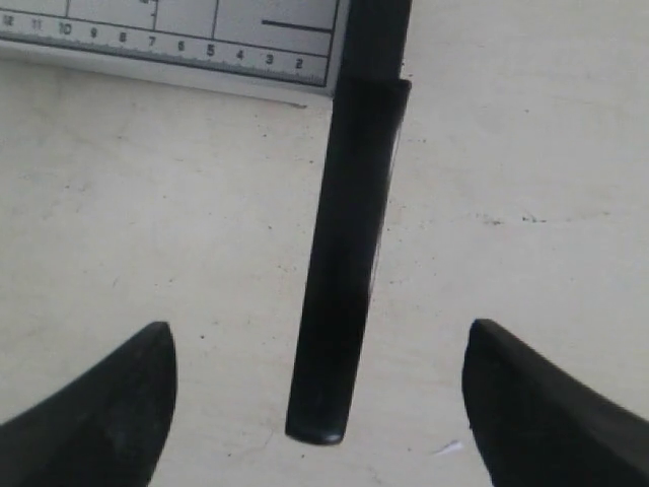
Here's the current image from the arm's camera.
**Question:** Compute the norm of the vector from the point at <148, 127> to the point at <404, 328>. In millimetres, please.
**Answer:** 137 millimetres

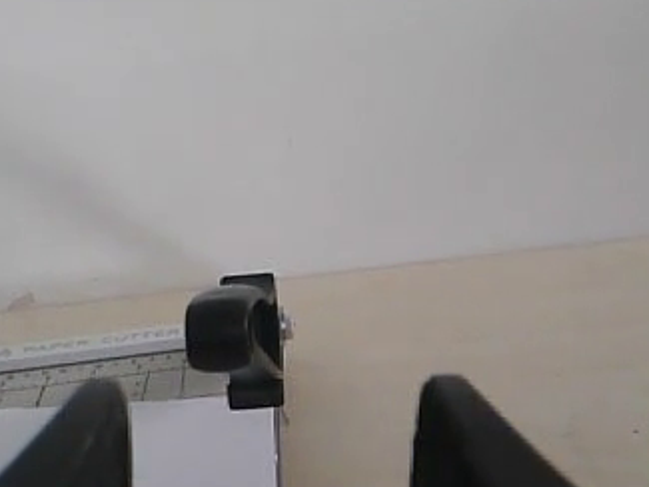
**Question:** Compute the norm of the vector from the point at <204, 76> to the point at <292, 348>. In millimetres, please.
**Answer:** 187 millimetres

